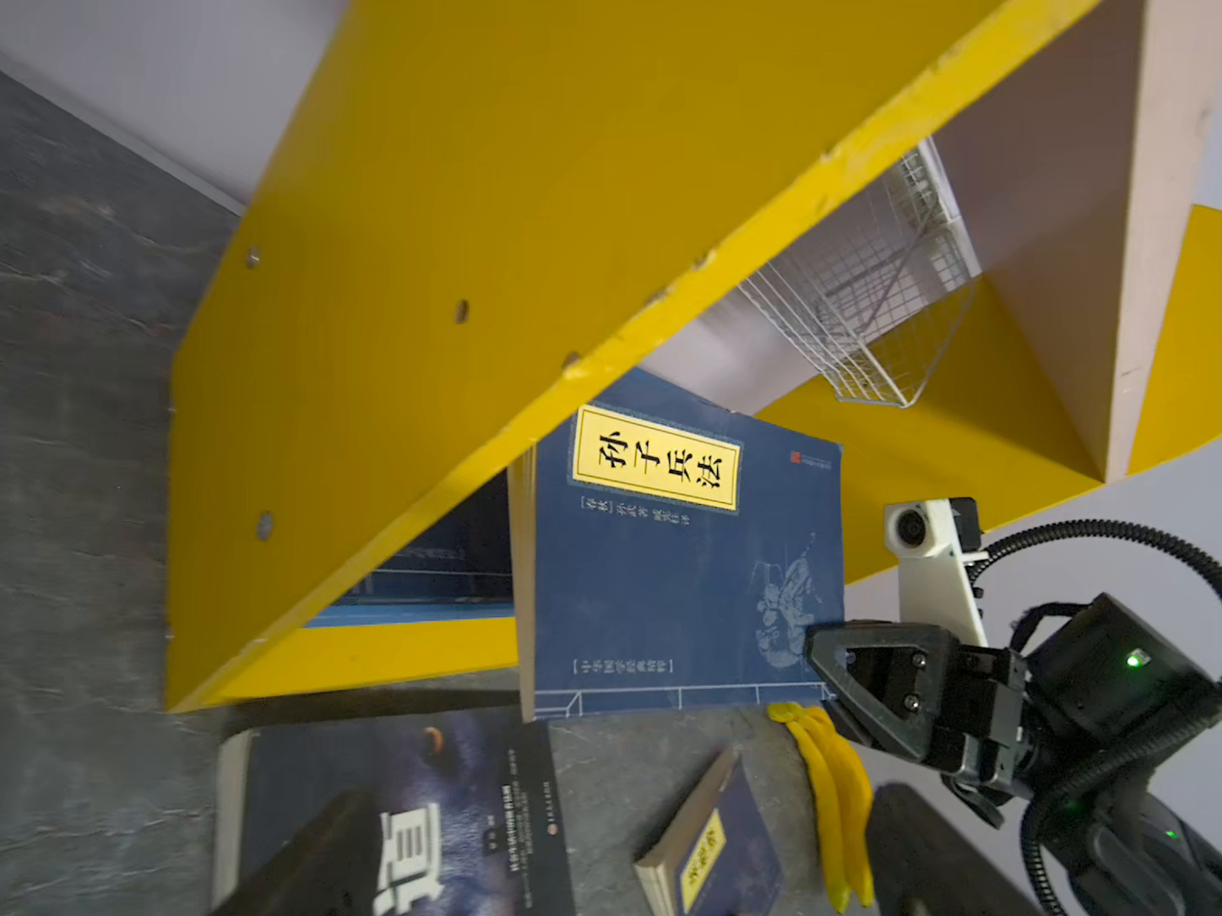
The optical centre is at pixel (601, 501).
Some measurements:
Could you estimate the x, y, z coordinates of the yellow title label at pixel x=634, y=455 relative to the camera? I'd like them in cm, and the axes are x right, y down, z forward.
0.9, -1.7, 24.2

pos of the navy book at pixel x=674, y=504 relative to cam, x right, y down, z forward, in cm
2.7, 0.2, 25.1

